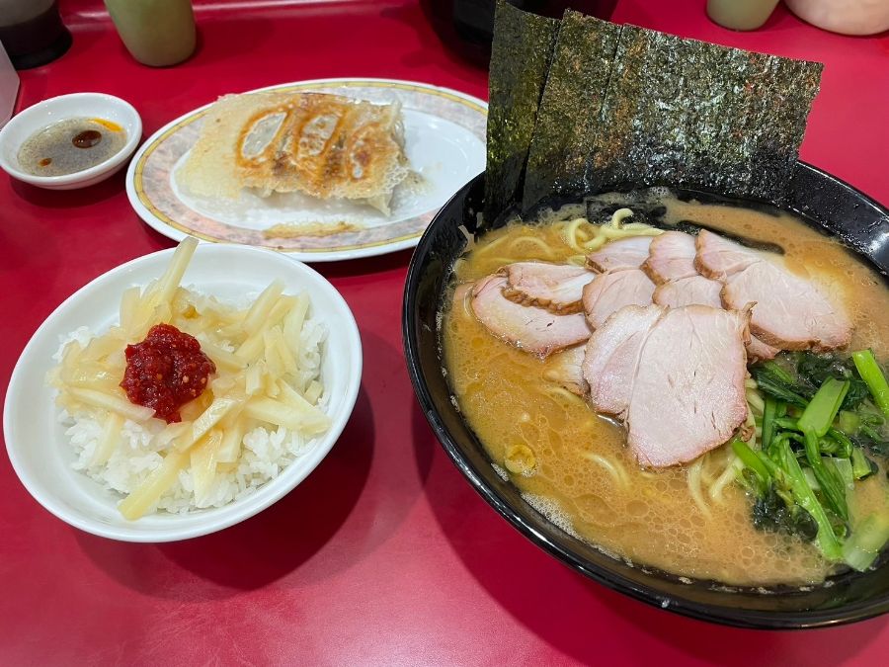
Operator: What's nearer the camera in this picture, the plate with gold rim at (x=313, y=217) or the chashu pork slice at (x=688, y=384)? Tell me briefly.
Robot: I'd say the chashu pork slice.
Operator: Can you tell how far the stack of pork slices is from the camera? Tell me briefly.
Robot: It's 31.5 centimetres away.
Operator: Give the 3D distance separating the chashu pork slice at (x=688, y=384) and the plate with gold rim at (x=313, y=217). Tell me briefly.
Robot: 24.6 centimetres or so.
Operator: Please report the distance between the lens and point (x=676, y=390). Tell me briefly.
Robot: The depth is 30.5 centimetres.
